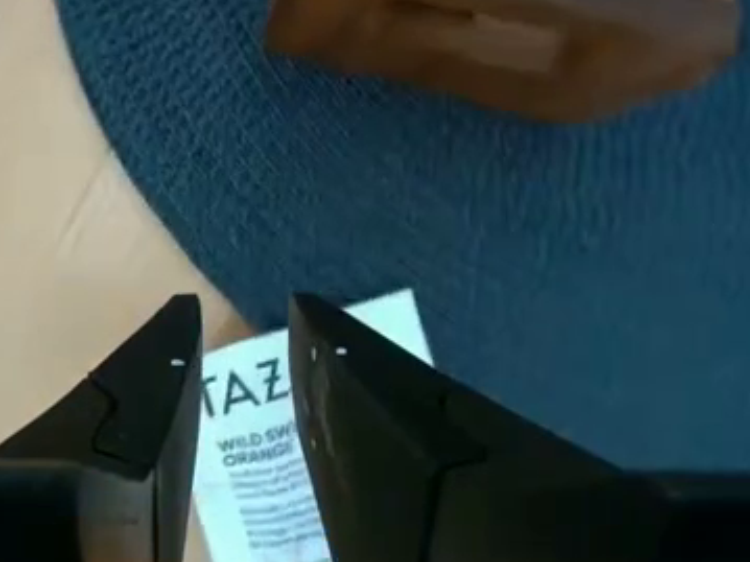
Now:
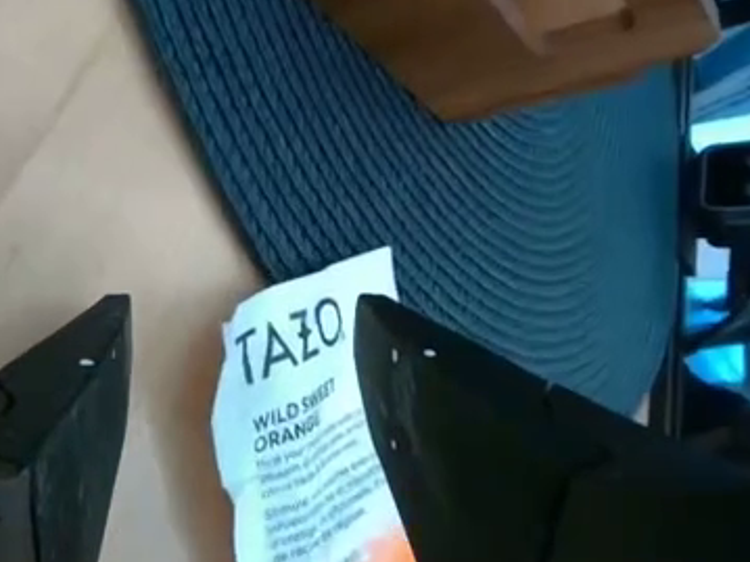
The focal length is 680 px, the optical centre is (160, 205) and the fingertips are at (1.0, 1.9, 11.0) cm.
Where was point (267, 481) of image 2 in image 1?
[238, 488]
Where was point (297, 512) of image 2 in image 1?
[266, 515]
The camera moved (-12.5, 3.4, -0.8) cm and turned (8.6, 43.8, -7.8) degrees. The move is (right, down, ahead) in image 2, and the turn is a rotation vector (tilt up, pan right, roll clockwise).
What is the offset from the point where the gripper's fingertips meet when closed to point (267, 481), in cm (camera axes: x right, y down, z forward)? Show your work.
In image 1: (238, 488)
Lens distortion: small
Corrected for the turn = (238, 488) rotated by (-8.6, -43.8, 7.8) degrees = (-453, 695)
Shift in x = -453 - 267 = -720 px
Pixels from centre = -453 - 160 = -613 px
Depth = (focal length * move right - pixels from centre * move ahead) / shift = (680 * (-12.5) - (-613) * (-0.8)) / (-720) = (-8500 - 490.4) / (-720) = -8990.4 / (-720) = 12.5 cm
Right of the camera = (x - centre x) * depth / focal length = (267 - 160) * 12.5 / 680 = 2.0 cm
Down from the camera = (y - centre y) * depth / focal length = (481 - 205) * 12.5 / 680 = 5.1 cm
Offset = (right, down, depth) - fingertips = (2.0, 5.1, 12.5) - (1.0, 1.9, 11.0) = (1.0, 3.2, 1.5) cm
Is that point where the fingertips would close? no
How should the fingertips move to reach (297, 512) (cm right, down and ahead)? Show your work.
In image 1: (266, 515)
Lens distortion: small
Corrected for the turn = (266, 515) rotated by (-8.6, -43.8, 7.8) degrees = (-412, 724)
Shift in x = -412 - 297 = -709 px
Pixels from centre = -412 - 160 = -572 px
Depth = (focal length * move right - pixels from centre * move ahead) / shift = (680 * (-12.5) - (-572) * (-0.8)) / (-709) = (-8500 - 457.6) / (-709) = -8957.6 / (-709) = 12.6 cm
Right of the camera = (x - centre x) * depth / focal length = (297 - 160) * 12.6 / 680 = 2.5 cm
Down from the camera = (y - centre y) * depth / focal length = (512 - 205) * 12.6 / 680 = 5.7 cm
Offset = (right, down, depth) - fingertips = (2.5, 5.7, 12.6) - (1.0, 1.9, 11.0) = (1.5, 3.8, 1.6) cm
Is that point where the fingertips would close? no
